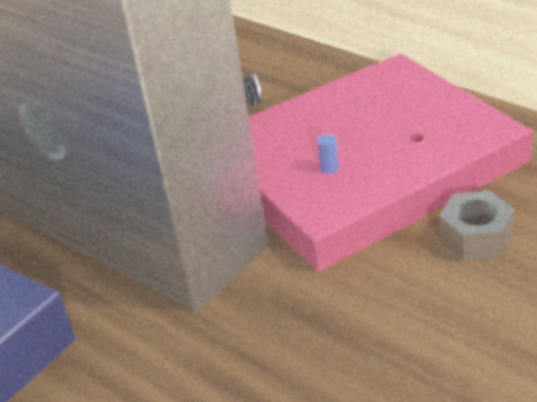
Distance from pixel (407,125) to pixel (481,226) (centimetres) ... 5.4
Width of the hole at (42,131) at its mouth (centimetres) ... 1.9
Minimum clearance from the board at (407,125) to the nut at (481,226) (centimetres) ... 0.7
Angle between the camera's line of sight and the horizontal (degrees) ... 37
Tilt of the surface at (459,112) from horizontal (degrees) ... 0
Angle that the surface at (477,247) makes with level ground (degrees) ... 90
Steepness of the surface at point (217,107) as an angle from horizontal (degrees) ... 90
